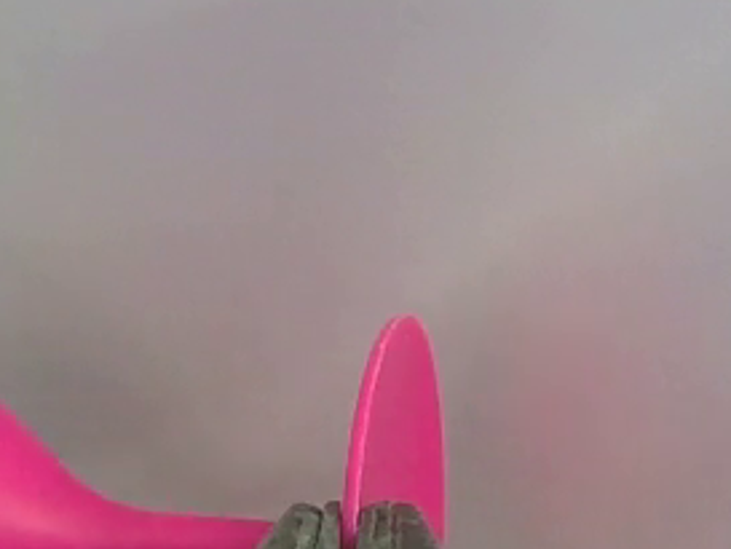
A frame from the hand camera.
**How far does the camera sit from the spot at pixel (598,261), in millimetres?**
198 mm

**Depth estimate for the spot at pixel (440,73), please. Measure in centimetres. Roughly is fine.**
22 cm

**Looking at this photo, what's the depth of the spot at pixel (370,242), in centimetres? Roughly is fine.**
23 cm

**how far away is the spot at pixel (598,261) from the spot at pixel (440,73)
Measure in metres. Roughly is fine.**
0.05 m

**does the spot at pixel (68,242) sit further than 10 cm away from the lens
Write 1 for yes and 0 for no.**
1

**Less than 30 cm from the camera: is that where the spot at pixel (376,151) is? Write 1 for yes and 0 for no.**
1

